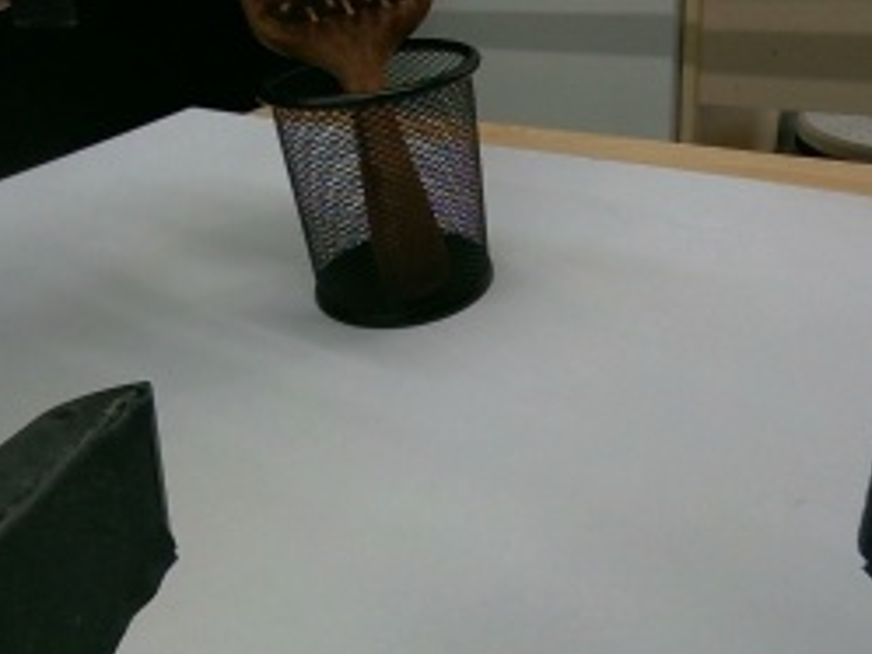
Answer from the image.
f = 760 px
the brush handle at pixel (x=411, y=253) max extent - 78 millimetres.
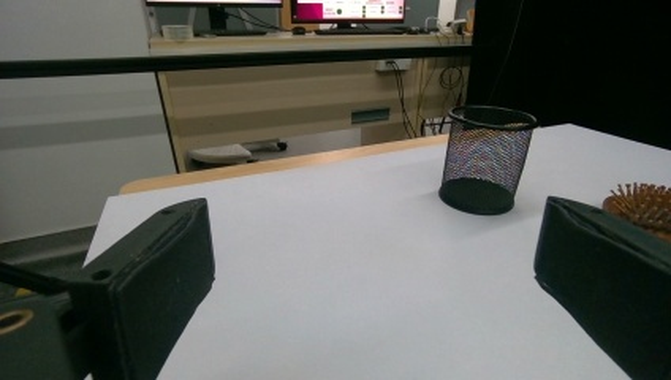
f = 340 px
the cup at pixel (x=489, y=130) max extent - 124 millimetres.
